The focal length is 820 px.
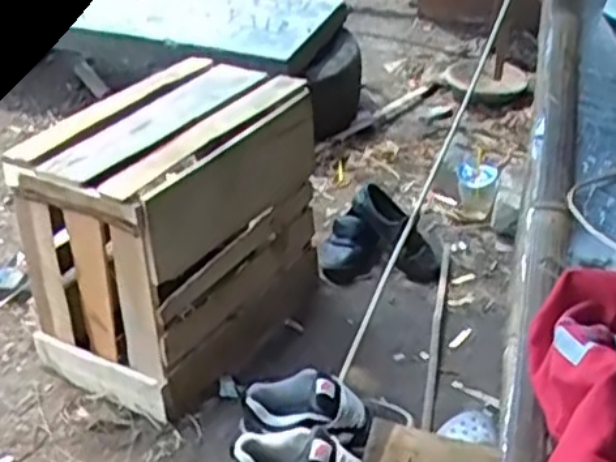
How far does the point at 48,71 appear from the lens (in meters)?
2.259

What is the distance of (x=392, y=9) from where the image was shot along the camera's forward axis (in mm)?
2725

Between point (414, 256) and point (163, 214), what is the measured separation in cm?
52.1

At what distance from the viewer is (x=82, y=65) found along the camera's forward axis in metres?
2.261

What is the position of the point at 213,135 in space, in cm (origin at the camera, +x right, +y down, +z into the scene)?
(-15.6, -15.8, 135.6)

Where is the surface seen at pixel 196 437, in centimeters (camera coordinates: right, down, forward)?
(-18.1, 33.5, 133.6)

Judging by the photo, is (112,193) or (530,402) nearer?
(530,402)

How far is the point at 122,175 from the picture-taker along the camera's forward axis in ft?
4.079

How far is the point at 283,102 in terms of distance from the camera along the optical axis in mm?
1466

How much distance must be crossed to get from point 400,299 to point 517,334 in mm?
876

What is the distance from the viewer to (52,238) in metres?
1.333

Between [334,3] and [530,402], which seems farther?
[334,3]

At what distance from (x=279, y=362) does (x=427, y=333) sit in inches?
11.20

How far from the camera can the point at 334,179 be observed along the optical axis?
1985mm

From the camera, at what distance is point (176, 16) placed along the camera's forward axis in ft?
7.012

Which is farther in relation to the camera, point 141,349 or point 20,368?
point 20,368

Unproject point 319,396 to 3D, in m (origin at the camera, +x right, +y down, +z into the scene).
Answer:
(0.017, 0.252, 1.251)

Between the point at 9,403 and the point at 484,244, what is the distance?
0.996 meters

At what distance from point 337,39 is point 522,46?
457 mm

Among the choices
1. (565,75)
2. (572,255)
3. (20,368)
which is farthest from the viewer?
(20,368)

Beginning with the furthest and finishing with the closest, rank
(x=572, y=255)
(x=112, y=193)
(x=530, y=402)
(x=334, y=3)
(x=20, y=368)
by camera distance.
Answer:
(x=334, y=3) > (x=20, y=368) > (x=112, y=193) > (x=572, y=255) > (x=530, y=402)

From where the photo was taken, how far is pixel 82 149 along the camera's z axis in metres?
1.281

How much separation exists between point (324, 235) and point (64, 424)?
0.675 m
